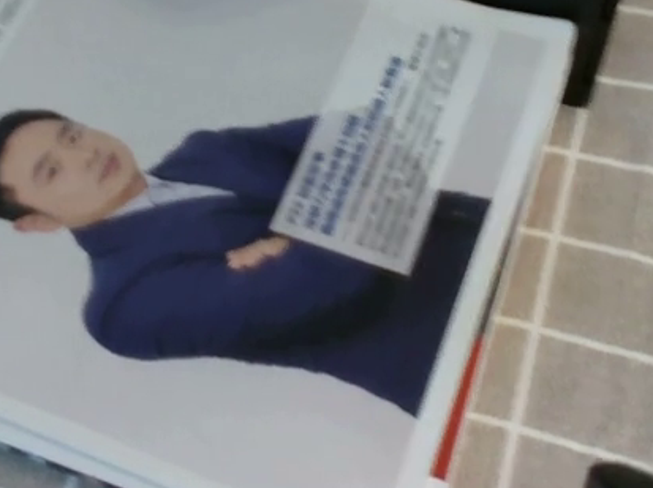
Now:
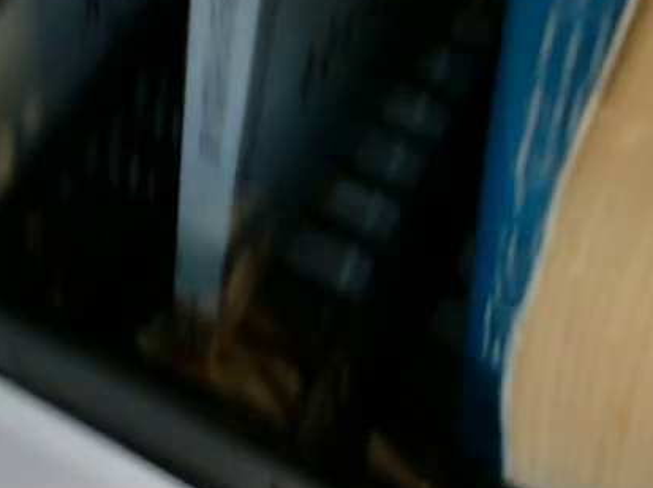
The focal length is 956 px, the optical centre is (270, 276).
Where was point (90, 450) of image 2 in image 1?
out of view
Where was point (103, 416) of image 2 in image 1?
out of view
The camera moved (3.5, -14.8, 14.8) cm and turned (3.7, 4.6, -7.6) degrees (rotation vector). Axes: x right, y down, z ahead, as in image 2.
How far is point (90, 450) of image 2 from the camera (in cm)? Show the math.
In image 1: out of view, so can't triangulate
Depth by eye ≈ 25.3 cm
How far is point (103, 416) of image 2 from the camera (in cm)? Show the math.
In image 1: out of view, so can't triangulate
Depth by eye ≈ 24.0 cm
